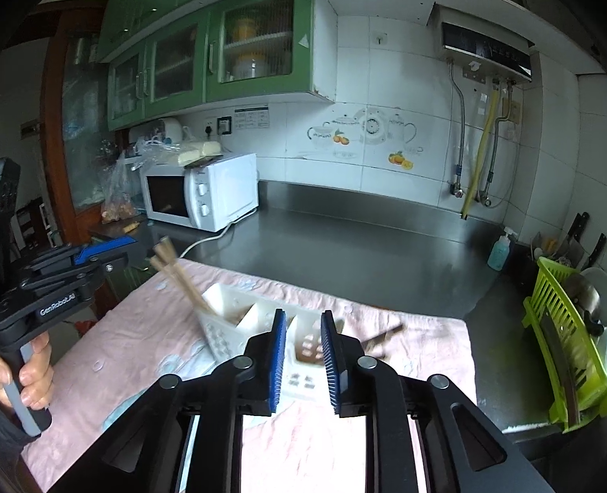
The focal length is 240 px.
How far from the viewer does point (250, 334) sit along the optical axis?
0.26 m

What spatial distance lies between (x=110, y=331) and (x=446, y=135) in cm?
119.8

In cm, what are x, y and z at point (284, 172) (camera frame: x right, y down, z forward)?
(-8.2, -32.7, 102.8)

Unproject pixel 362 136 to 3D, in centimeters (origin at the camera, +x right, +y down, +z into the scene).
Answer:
(23.0, -43.1, 85.9)

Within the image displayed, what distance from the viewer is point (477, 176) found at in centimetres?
73.0

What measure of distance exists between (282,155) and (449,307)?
2.816 ft

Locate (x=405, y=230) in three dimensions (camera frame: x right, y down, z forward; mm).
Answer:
(420, -67, 934)

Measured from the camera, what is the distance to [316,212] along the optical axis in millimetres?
1042

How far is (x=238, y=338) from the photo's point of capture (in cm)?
27.8

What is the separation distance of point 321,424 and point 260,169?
1010mm

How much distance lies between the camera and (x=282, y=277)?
2.023 ft

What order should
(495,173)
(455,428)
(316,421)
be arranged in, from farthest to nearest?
(495,173), (316,421), (455,428)

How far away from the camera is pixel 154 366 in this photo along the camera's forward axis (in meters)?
0.34

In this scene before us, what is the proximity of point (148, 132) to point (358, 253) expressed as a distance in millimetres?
1155

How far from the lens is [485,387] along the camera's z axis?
30.7 centimetres

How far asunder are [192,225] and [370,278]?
2.163 ft

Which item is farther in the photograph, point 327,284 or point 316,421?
point 327,284

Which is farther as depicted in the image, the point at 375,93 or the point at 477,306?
the point at 375,93

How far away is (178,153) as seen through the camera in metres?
0.81

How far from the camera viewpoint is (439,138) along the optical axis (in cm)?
75.3

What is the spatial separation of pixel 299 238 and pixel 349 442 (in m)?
0.65

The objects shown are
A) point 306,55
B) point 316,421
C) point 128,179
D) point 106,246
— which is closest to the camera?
point 106,246

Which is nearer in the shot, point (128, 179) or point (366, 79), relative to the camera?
point (366, 79)
